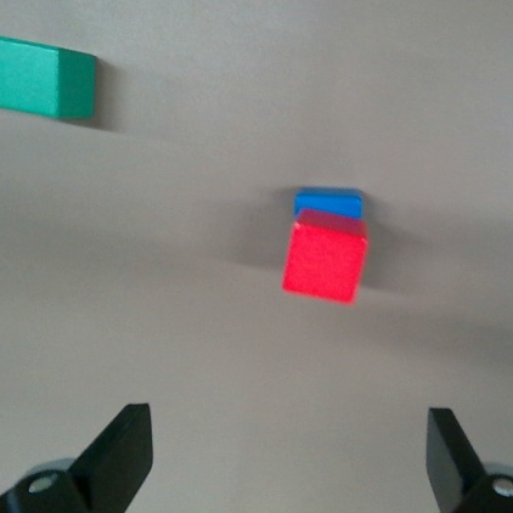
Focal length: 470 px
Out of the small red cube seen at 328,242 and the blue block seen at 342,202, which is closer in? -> the small red cube
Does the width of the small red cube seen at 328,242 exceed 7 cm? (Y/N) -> N
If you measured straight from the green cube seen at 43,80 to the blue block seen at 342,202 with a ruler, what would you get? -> 23 cm
